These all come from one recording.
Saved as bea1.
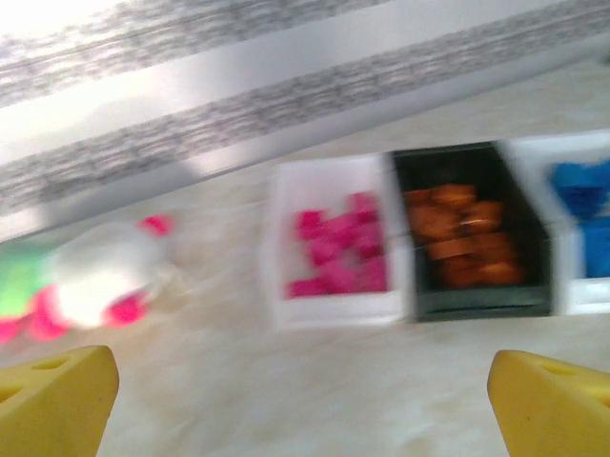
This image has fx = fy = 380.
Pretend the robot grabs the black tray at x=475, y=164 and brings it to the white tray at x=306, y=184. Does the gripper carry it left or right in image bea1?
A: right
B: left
B
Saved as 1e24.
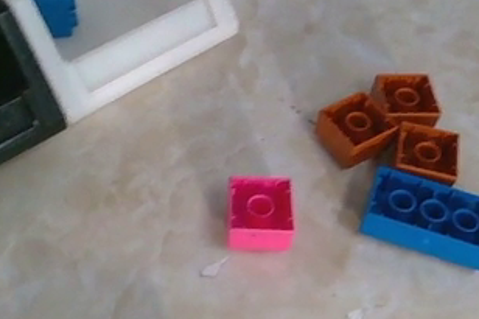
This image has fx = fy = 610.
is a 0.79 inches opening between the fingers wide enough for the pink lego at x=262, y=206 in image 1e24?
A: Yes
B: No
B
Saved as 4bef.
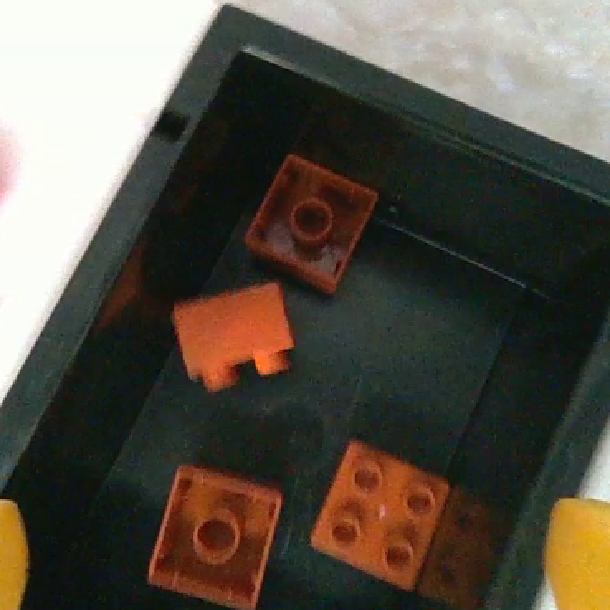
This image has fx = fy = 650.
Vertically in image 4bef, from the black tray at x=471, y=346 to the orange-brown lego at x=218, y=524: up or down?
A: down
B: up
A
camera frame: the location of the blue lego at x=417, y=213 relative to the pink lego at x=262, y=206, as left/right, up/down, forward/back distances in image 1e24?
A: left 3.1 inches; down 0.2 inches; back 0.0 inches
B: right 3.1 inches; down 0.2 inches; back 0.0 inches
B
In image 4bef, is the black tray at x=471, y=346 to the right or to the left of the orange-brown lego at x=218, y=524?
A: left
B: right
B
